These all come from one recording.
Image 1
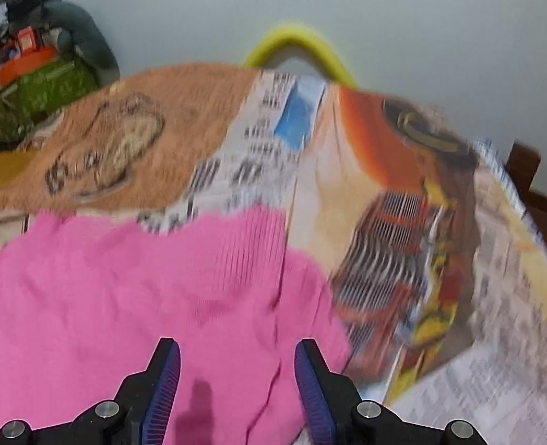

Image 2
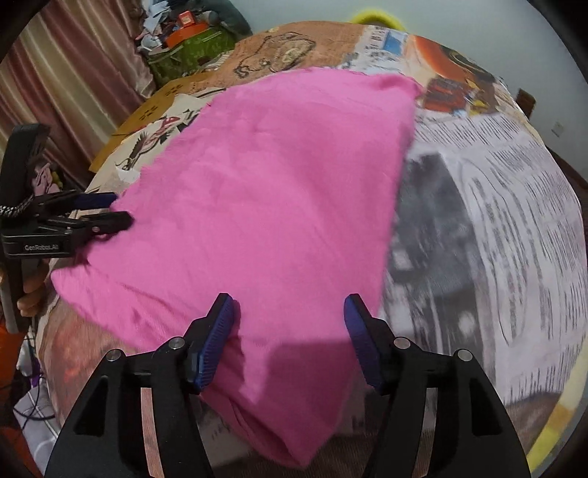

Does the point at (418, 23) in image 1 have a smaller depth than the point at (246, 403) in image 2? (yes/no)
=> no
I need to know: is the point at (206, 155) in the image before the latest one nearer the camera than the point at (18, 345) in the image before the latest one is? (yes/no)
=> no
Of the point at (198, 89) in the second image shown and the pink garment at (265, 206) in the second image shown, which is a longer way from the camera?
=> the point at (198, 89) in the second image shown
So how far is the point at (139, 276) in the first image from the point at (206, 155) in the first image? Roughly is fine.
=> about 21 centimetres
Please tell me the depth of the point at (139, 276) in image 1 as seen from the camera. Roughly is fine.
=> about 21 centimetres
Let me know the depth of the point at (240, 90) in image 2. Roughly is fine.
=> about 23 centimetres
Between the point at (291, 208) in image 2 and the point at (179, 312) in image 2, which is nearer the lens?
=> the point at (179, 312) in image 2
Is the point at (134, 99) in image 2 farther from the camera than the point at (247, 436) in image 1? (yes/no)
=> yes
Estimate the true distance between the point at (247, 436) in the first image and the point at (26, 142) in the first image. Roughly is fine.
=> about 97 centimetres
